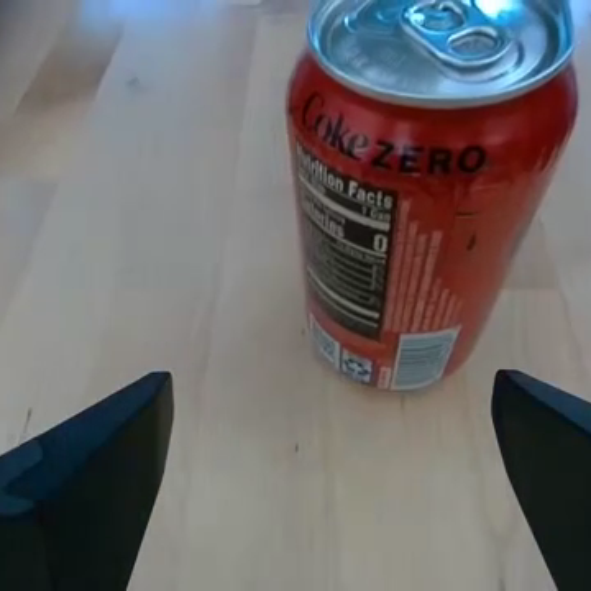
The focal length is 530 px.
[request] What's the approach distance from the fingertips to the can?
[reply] 1.4cm
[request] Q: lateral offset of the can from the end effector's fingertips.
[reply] right: 2.3cm
